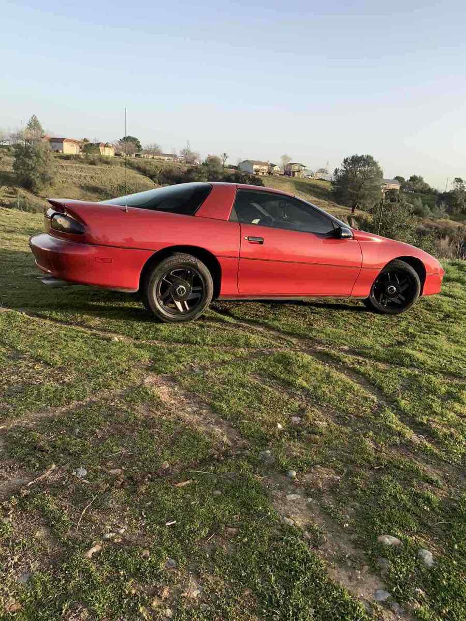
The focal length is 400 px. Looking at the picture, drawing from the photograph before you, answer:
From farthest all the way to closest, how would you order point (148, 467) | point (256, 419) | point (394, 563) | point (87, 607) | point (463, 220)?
point (463, 220)
point (256, 419)
point (148, 467)
point (394, 563)
point (87, 607)

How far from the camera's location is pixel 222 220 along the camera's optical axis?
441cm

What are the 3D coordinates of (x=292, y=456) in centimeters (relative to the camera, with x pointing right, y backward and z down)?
(35, -236, 86)

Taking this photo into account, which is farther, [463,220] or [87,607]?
[463,220]

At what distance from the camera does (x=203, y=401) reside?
286 centimetres

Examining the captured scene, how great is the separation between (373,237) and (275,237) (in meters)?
1.53

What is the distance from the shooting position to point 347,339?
175 inches

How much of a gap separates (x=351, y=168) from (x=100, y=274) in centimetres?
7200

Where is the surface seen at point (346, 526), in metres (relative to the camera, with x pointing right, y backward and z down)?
(0.53, -1.90, 1.02)

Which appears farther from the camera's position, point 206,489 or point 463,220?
point 463,220

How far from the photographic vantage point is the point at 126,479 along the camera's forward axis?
2.05 m

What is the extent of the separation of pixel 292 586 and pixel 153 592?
53 centimetres

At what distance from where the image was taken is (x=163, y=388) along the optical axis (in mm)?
2994

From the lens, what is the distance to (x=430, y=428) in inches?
111

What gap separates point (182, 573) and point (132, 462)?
718 mm

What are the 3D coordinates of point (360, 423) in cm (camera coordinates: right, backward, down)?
(88, -280, 78)

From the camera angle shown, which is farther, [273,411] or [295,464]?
[273,411]

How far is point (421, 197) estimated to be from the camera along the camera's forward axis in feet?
261

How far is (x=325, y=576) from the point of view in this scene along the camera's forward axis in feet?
5.35

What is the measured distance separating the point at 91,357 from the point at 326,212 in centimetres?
329

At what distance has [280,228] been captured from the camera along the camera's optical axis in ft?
15.3

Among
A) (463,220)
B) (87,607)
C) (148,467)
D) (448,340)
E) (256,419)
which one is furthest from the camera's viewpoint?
(463,220)

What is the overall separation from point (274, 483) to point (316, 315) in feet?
10.9
